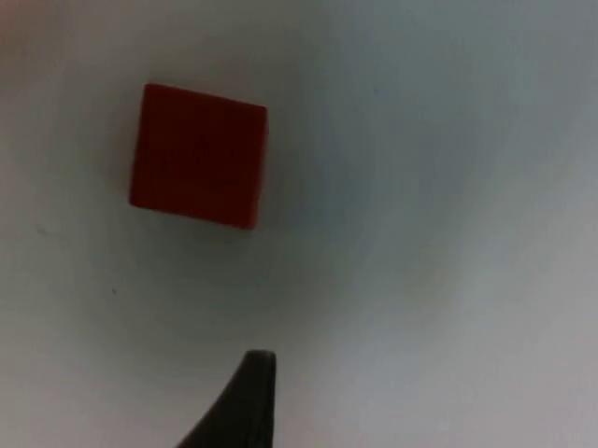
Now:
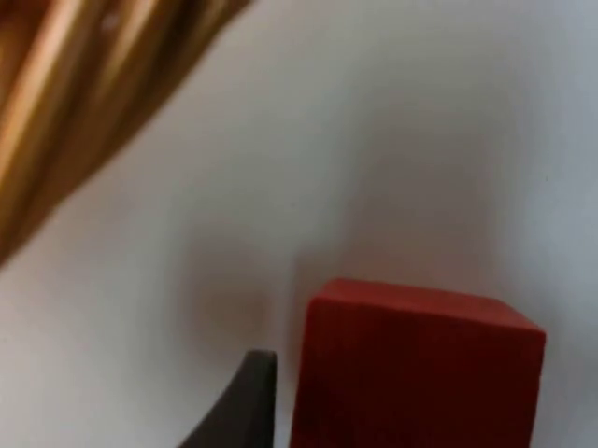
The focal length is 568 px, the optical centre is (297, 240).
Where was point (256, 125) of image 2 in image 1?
[146, 19]
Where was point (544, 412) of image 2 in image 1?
[313, 207]
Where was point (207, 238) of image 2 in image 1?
[108, 91]
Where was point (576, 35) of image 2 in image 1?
out of view
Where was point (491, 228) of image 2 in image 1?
[290, 97]
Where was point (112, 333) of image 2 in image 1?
[36, 151]
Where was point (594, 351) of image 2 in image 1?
[343, 172]
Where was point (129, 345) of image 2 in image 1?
[48, 161]
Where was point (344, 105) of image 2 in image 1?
[205, 12]
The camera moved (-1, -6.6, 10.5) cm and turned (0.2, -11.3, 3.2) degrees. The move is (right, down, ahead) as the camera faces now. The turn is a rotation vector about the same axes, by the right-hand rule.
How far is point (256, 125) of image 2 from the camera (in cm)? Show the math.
Same point in image 1: (146, 19)
Lens distortion: small
With the camera's turn undone = (146, 19) rotated by (-0.2, 11.3, -3.2) degrees = (250, 34)
Shift in y = 34 - 125 = -91 px
Pixels from centre = 34 - 240 = -206 px
Depth = (focal length * move down - pixels from centre * move ahead) / shift = (568 * (-6.6) - (-206) * 10.5) / (-91) = (-3748.8 - (-2163)) / (-91) = -1585.8 / (-91) = 17.4 cm
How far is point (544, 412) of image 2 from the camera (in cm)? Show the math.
Same point in image 1: (313, 207)
Lens distortion: small
With the camera's turn undone = (313, 207) rotated by (-0.2, 11.3, -3.2) degrees = (425, 204)
Shift in y = 204 - 412 = -208 px
Pixels from centre = 204 - 240 = -36 px
Depth = (focal length * move down - pixels from centre * move ahead) / shift = (568 * (-6.6) - (-36) * 10.5) / (-208) = (-3748.8 - (-378)) / (-208) = -3370.8 / (-208) = 16.2 cm
